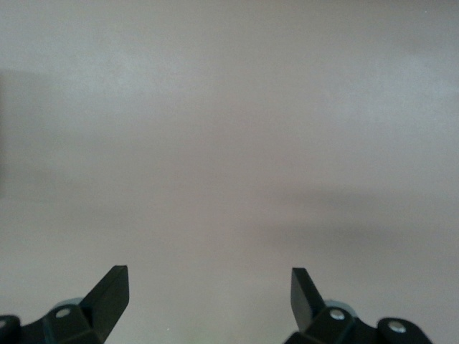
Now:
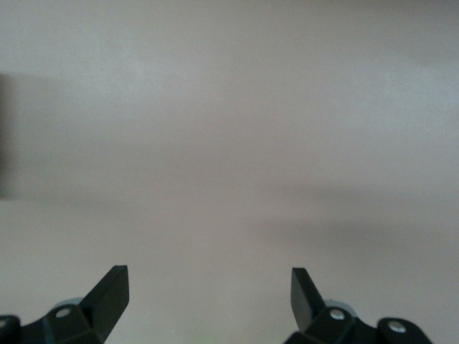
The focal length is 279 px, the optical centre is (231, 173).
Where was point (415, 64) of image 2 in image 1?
[405, 51]
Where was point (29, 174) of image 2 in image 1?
[18, 171]
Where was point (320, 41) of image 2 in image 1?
[309, 30]
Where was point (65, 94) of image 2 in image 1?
[53, 89]
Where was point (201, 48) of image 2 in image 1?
[189, 40]
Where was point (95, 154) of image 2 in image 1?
[84, 149]
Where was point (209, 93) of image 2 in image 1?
[198, 85]
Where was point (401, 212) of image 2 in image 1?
[396, 202]
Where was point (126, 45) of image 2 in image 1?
[114, 38]
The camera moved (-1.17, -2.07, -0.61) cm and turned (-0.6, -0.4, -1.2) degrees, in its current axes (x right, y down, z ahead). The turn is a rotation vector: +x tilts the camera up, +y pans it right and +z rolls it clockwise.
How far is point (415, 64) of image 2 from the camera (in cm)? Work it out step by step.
Match in image 1: (405, 51)
Lens distortion: small
Without the rotation = (405, 51) rotated by (0.6, 0.4, 1.2) degrees = (411, 51)
Parallax in y = 51 - 64 = -13 px
Pixels from centre = 51 - 173 = -122 px
Depth = (focal length * move down - pixels from centre * move ahead) / parallax = (279 * (-2.07) - (-122) * (-0.61)) / (-13) = (-577.53 - 74.42) / (-13) = -651.95 / (-13) = 50.2 cm
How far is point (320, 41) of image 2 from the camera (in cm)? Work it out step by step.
Match in image 1: (309, 30)
Lens distortion: small
Without the rotation = (309, 30) rotated by (0.6, 0.4, 1.2) degrees = (315, 28)
Parallax in y = 28 - 41 = -13 px
Pixels from centre = 28 - 173 = -145 px
Depth = (focal length * move down - pixels from centre * move ahead) / parallax = (279 * (-2.07) - (-145) * (-0.61)) / (-13) = (-577.53 - 88.45) / (-13) = -665.98 / (-13) = 51.2 cm
